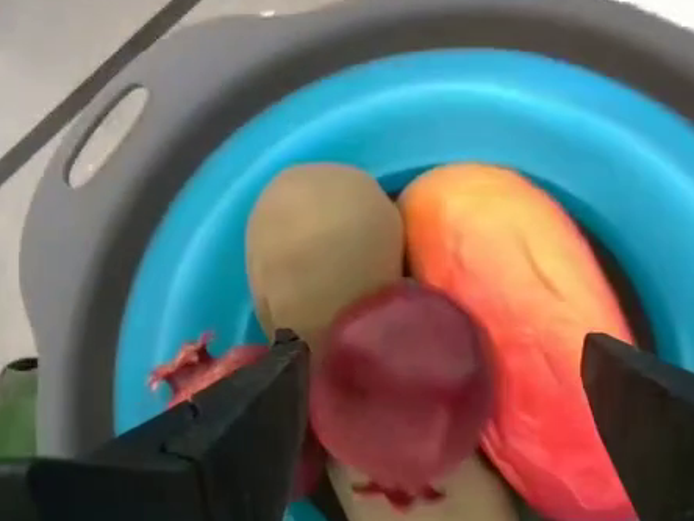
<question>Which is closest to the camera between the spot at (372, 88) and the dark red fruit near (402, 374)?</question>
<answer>The dark red fruit near (402, 374)</answer>
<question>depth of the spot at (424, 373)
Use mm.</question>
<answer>108 mm</answer>
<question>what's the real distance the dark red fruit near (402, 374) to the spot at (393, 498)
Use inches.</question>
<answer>1.9 in</answer>
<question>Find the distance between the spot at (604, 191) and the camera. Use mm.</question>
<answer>146 mm</answer>
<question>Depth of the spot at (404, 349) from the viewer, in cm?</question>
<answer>11.0 cm</answer>
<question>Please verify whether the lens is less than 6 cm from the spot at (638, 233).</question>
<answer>Nope</answer>
